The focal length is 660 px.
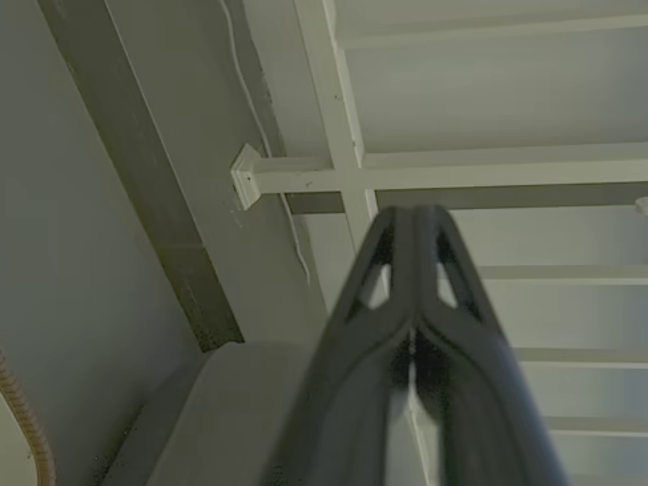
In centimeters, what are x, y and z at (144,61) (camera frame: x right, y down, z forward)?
(-19.5, -19.8, 71.5)

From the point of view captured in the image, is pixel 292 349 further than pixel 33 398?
Yes

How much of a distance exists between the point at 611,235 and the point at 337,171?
520mm

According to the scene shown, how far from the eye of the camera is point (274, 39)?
100.5 centimetres

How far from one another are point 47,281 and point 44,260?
0.022 metres

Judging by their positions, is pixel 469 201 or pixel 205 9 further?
pixel 469 201

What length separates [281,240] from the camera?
1095 mm

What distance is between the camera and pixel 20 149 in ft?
2.128

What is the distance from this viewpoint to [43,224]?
26.88 inches

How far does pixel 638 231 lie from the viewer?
105.7 cm

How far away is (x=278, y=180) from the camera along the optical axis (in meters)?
0.926

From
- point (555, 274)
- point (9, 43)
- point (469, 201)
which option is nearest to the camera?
point (9, 43)

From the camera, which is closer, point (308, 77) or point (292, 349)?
point (292, 349)

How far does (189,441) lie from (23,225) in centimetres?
27.1

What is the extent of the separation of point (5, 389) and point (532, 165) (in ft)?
2.066

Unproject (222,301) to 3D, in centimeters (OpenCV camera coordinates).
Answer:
(-13.5, 7.8, 91.0)

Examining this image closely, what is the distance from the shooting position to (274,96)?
1067mm

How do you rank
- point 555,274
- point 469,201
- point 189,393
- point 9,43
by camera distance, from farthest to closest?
1. point 469,201
2. point 555,274
3. point 189,393
4. point 9,43

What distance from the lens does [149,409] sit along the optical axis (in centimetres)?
77.4

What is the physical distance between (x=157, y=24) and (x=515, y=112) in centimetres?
58.5

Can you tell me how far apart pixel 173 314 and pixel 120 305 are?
0.122 m

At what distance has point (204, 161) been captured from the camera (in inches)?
33.28

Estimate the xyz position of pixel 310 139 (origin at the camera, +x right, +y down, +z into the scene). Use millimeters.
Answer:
(-22, -178, 1102)
